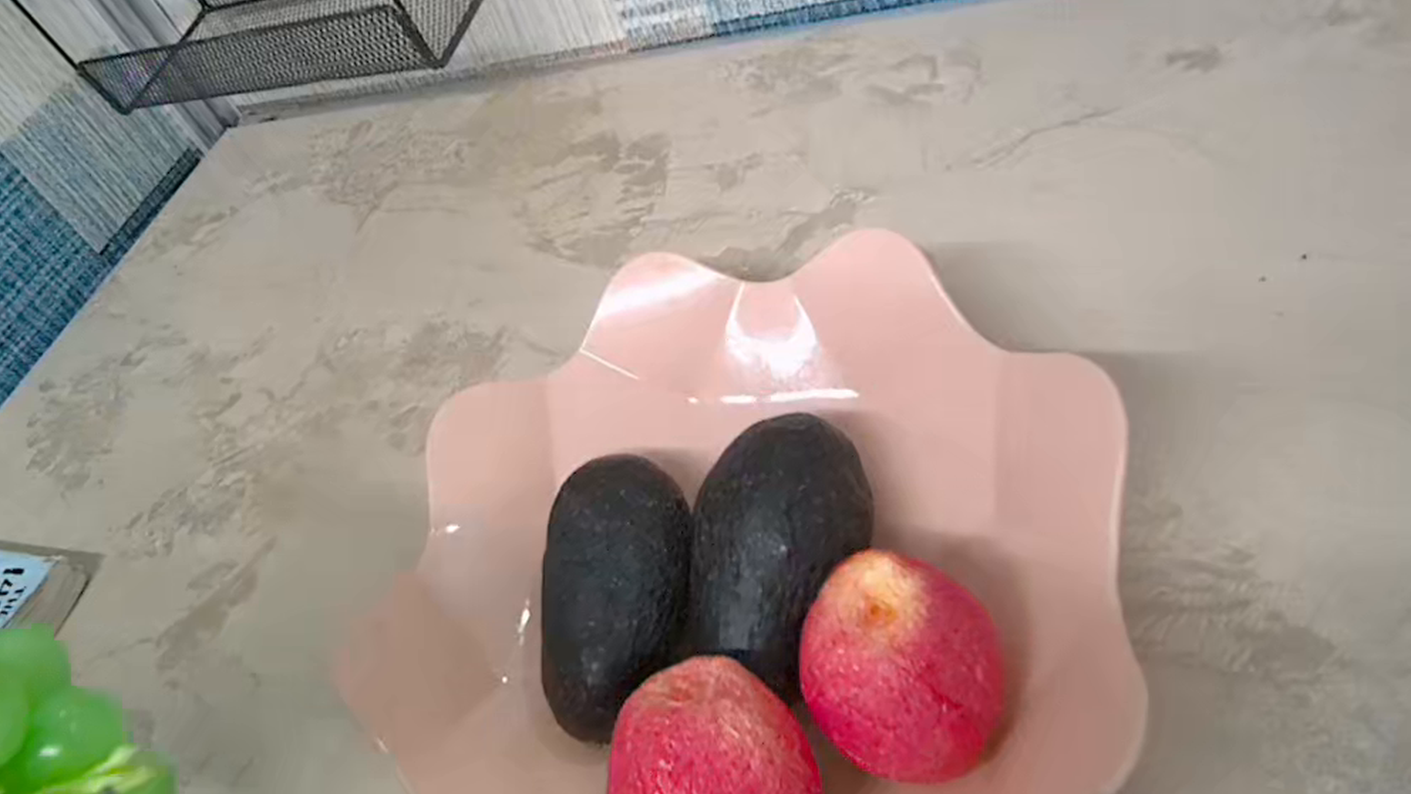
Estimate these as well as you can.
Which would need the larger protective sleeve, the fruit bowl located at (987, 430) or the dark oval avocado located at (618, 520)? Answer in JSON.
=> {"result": "the fruit bowl"}
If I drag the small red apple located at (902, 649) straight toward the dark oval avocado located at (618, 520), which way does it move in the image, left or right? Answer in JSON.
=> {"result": "left"}
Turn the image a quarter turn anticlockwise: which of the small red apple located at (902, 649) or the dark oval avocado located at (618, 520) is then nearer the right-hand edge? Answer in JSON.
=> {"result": "the small red apple"}
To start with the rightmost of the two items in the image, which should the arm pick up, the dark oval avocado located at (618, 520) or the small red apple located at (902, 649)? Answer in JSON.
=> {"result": "the small red apple"}
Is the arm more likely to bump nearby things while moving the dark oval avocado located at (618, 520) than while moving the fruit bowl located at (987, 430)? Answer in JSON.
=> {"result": "no"}
